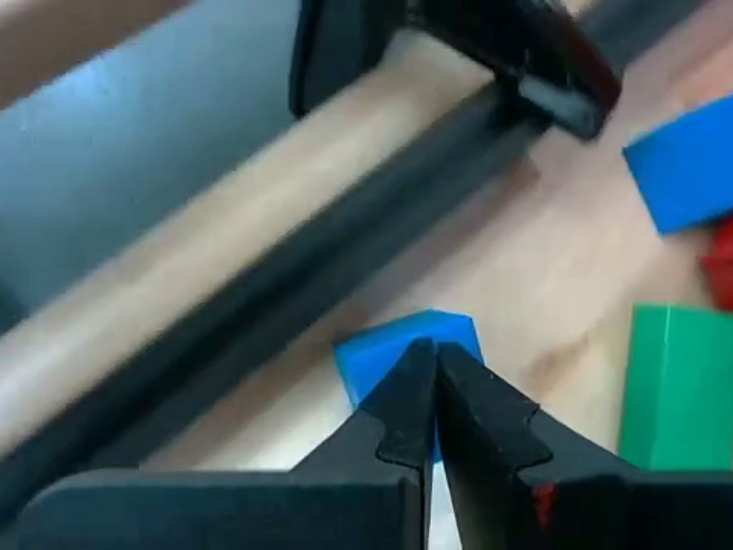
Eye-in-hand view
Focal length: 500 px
Prompt: Checking: how far is the surface at (x=680, y=119) from the surface at (x=153, y=252)? Answer in a sentence.
Response: The actual distance between the surface at (x=680, y=119) and the surface at (x=153, y=252) is close to 0.151 meters.

Prompt: Find the distance between the surface at (x=703, y=144) and the camera. Answer in a sentence.
Response: Along the camera's viewing axis, the surface at (x=703, y=144) is 0.141 meters out.

Prompt: Compute the depth of the surface at (x=680, y=119) in camera coordinates. Answer in a sentence.
Response: The depth of the surface at (x=680, y=119) is 0.141 meters.

Prompt: Depth of the surface at (x=446, y=243) from the viewer? Answer in a sentence.
Response: The surface at (x=446, y=243) is at a depth of 0.141 meters.

Prompt: how far the surface at (x=403, y=207) from the surface at (x=446, y=243)
Answer in a sentence.
Response: The real-world distance between the surface at (x=403, y=207) and the surface at (x=446, y=243) is approximately 0.026 meters.

Prompt: camera to the surface at (x=403, y=207) distance pls
Answer in a sentence.
Response: Relative to the camera, the surface at (x=403, y=207) sits at a depth of 0.120 meters.

Prompt: Find how much deeper the surface at (x=610, y=208) is than the surface at (x=196, y=304) in this image. Answer in a sentence.
Response: Seen from the camera, the surface at (x=610, y=208) lies further off than the surface at (x=196, y=304) by about 0.036 meters.

Prompt: What's the depth of the surface at (x=153, y=252) in this frame? Answer in a sentence.
Response: In camera coordinates, the surface at (x=153, y=252) has a depth of 0.123 meters.

